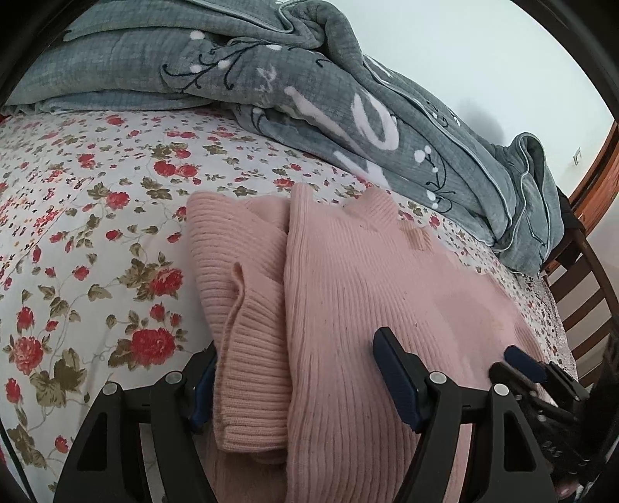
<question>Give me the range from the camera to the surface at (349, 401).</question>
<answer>8.5 centimetres.</answer>
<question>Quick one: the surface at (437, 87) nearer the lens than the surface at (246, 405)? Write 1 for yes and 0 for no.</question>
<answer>0</answer>
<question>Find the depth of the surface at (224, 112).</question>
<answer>29.3 centimetres.</answer>
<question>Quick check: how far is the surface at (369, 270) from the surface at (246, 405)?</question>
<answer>11.7 centimetres.</answer>
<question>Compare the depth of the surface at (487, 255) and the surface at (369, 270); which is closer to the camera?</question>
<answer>The surface at (369, 270).</answer>
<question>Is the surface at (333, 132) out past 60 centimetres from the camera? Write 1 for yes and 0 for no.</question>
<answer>0</answer>
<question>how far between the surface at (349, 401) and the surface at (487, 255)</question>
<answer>51.2 centimetres.</answer>
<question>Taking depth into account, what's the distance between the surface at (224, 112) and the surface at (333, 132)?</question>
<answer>17.3 centimetres.</answer>
